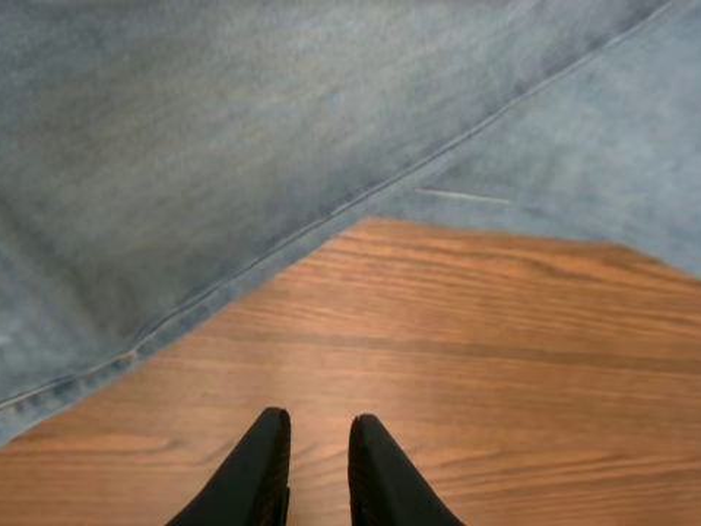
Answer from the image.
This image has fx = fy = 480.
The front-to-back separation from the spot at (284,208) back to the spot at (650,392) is 10.0 cm.
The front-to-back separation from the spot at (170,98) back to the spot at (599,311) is 9.7 cm.
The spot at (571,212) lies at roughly 31.9 cm from the camera.
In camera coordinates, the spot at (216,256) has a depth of 28.9 cm.
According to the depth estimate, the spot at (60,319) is 28.4 cm from the camera.
